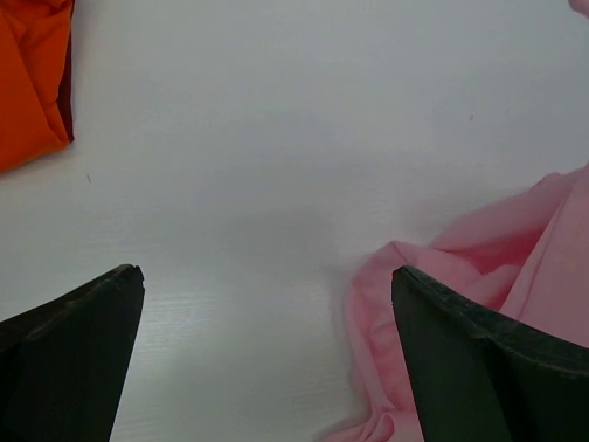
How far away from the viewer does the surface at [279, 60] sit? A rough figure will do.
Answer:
44 cm
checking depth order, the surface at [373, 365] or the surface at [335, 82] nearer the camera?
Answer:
The surface at [373, 365]
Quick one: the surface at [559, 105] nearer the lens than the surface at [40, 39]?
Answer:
No
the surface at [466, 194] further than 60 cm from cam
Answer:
No
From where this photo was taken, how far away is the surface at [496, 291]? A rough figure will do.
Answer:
38 cm
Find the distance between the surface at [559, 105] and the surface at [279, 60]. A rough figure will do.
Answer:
30 cm
